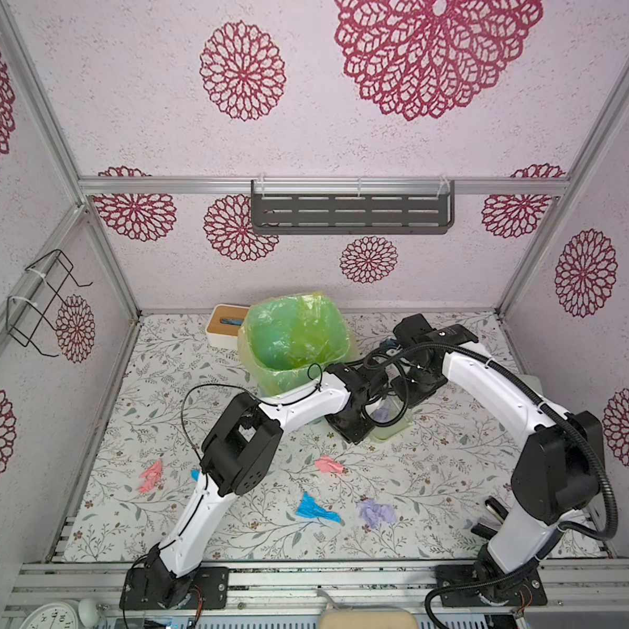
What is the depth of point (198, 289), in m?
1.21
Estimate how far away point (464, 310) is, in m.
1.26
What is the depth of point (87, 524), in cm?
83.6
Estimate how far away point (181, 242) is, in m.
1.08
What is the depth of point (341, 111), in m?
0.83
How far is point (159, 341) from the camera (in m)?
1.17
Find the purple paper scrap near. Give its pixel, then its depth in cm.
(373, 512), 83.7 cm
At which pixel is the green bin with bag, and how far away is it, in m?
(287, 342), 0.983 m
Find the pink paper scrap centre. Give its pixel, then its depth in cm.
(325, 464), 90.6 cm
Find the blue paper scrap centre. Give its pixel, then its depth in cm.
(307, 506), 86.1 cm
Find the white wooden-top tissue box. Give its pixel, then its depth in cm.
(224, 323), 115.3 cm
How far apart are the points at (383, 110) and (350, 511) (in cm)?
86.9
